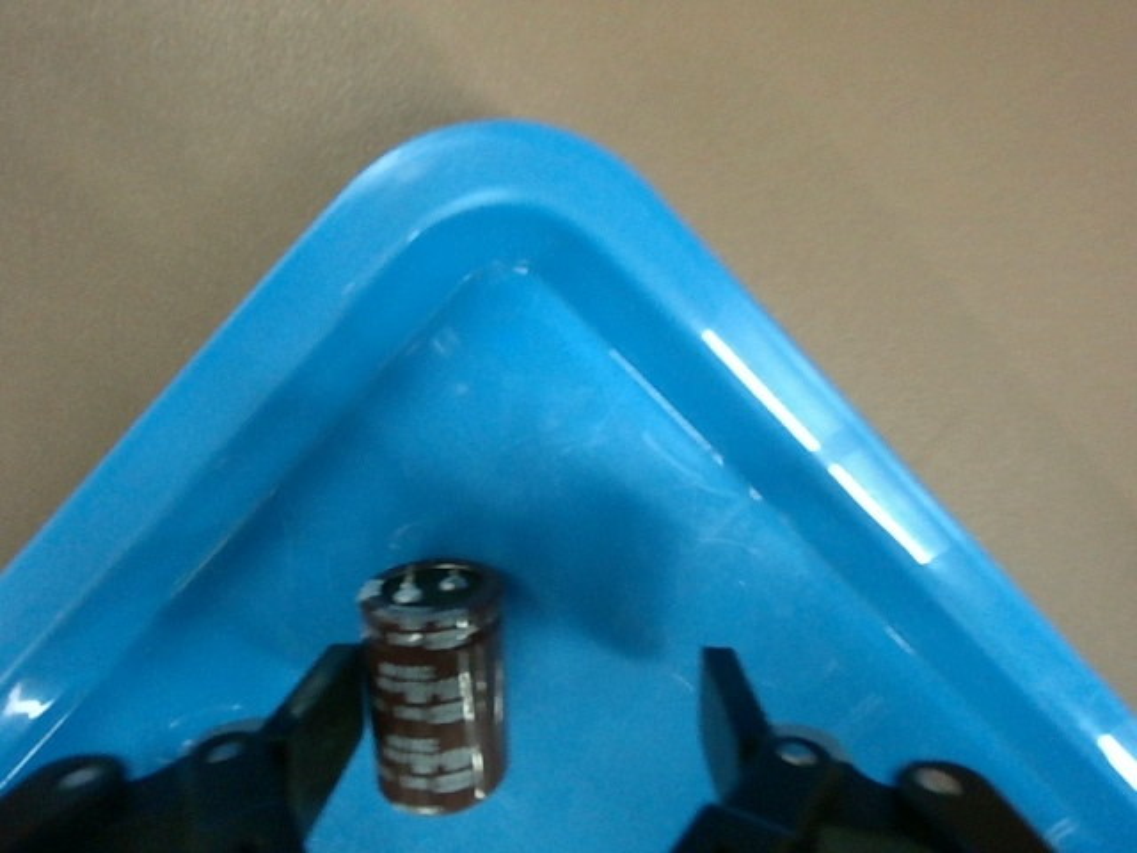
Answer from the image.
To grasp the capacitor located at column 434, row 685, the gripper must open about 3 cm.
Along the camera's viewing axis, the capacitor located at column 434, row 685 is 13 cm out.
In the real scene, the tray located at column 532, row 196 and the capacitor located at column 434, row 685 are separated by 9 cm, point to point.
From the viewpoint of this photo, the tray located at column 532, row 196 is 12 cm away.
